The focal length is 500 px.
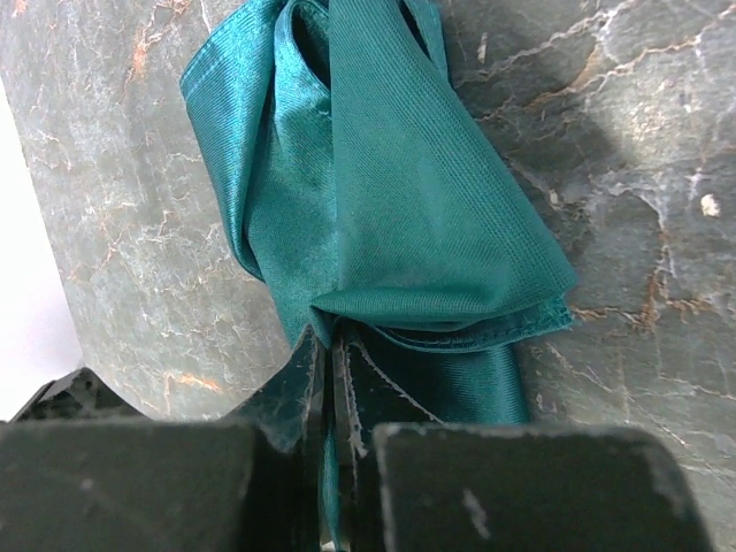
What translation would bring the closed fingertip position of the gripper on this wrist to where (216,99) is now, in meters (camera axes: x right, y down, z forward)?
(-0.037, -0.073, 0.005)

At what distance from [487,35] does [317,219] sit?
6.9cm

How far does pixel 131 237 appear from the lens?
288mm

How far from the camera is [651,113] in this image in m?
0.091

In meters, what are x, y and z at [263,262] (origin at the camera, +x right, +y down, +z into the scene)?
(-0.036, -0.004, 0.167)

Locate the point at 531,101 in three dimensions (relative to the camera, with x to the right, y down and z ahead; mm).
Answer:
(34, -36, 105)

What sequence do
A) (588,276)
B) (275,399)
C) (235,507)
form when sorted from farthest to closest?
(588,276) → (275,399) → (235,507)

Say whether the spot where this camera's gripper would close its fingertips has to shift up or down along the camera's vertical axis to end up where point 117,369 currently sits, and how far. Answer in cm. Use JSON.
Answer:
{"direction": "down", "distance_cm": 6.1}

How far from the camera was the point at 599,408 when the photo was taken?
0.116m

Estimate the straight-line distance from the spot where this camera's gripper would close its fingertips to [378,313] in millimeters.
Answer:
32

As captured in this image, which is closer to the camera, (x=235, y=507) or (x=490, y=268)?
(x=235, y=507)

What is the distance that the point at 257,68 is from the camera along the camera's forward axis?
14.4 cm

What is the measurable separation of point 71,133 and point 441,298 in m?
0.298

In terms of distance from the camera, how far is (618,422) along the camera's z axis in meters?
0.114

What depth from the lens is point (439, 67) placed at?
11.0cm

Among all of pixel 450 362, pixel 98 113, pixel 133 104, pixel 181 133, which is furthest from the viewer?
pixel 98 113

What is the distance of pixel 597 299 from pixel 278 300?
0.324 feet

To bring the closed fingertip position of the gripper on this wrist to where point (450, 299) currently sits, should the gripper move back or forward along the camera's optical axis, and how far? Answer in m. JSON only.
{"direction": "back", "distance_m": 0.036}

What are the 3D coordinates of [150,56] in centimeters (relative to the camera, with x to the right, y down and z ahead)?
(-9.4, -9.4, 20.7)

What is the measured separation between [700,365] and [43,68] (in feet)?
1.235

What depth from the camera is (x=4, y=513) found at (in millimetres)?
29

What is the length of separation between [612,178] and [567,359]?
4.2cm

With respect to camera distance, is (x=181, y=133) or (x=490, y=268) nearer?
(x=490, y=268)

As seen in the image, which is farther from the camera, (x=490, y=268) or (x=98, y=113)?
(x=98, y=113)

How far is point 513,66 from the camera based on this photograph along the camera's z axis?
0.105 m

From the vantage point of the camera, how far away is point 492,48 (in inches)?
4.21

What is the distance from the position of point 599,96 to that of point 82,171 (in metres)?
0.321
